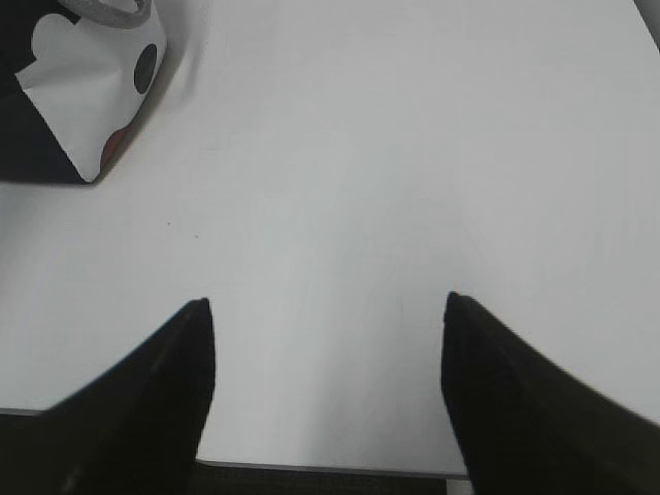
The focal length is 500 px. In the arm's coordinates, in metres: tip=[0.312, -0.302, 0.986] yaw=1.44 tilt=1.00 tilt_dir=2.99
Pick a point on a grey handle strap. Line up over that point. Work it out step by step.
Grey handle strap: at (110, 20)
Going straight down, the gripper lands at: (308, 472)
Gap right in the picture: about -0.151 m
Gap up in the picture: about 0.296 m
Picture right, in the arm's axes = (cos(yaw), sin(yaw)) = (cos(1.44), sin(1.44)) = (0.130, 0.991)
Picture up, in the arm's axes = (-sin(yaw), cos(yaw)) = (-0.991, 0.130)
Move = gap right * picture right + gap up * picture up = -0.151 * (0.130, 0.991) + 0.296 * (-0.991, 0.130) = (-0.313, -0.111) m
Goal = tip + move = (0.312, -0.302) + (-0.313, -0.111) = (-0.001, -0.413) m
Length of the move = sqrt((-0.313)^2 + (-0.111)^2) = 0.332 m
Lined up to begin with (within 0.02 m)? 0.332 >= 0.02, so no
